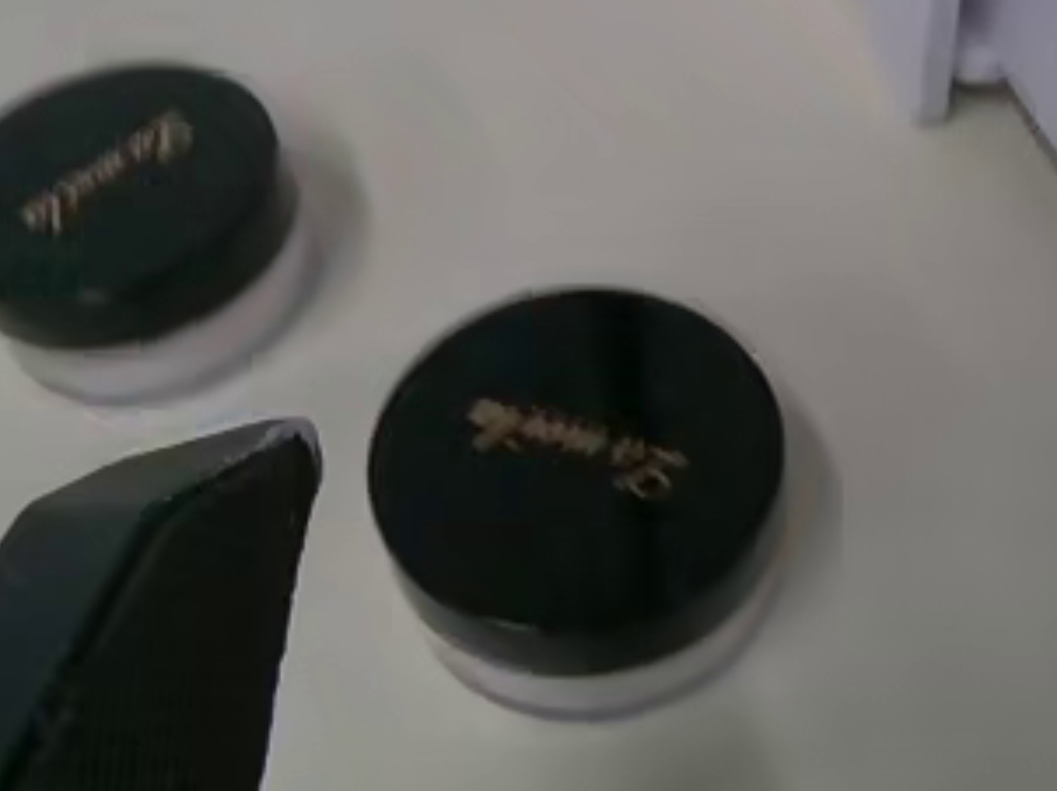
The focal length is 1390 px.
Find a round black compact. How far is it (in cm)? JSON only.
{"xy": [579, 456], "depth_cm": 17.6}
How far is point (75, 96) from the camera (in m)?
0.227
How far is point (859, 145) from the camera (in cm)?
23.9
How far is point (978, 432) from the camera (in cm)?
19.8
